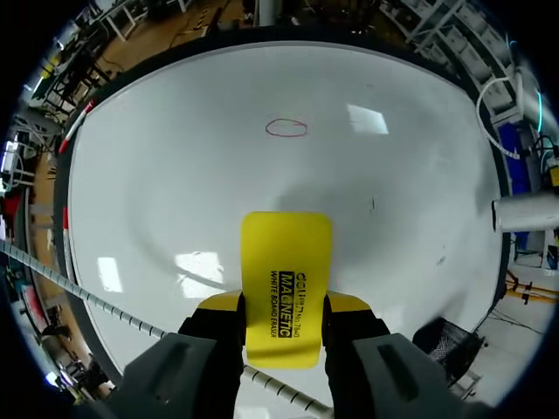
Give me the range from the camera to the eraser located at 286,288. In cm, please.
Close to 9.0 centimetres.
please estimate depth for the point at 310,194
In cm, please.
Somewhere near 16.7 centimetres.
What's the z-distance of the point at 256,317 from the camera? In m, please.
The camera is 0.090 metres from the point at 256,317.
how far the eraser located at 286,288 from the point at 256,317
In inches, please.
Approximately 1.0 inches.
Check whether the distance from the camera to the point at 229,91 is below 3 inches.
no
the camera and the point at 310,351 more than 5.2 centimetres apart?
yes
